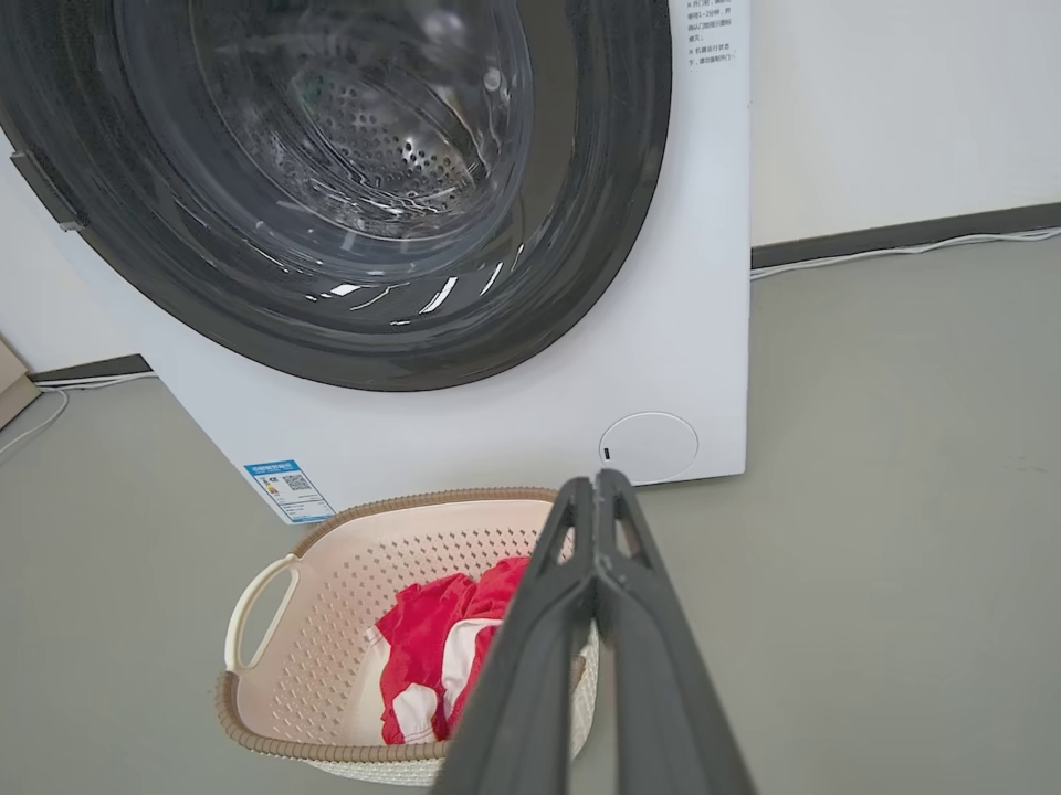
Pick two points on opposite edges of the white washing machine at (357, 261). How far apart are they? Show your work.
True span ≈ 63.6 cm
Opposite edges: (71, 261), (748, 261)
Span in pixels = 748 - 71 = 677 px
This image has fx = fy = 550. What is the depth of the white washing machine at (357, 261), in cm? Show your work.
Depth = focal length × true span / span in pixels = 550 × 63.6 / 677 = 51.7 cm
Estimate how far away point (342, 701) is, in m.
0.537
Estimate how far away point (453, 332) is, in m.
0.521
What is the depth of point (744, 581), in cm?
58.3
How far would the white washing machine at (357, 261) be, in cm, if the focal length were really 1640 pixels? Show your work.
Depth = focal length × true span / span in pixels = 1640 × 63.6 / 677 = 154.1 cm
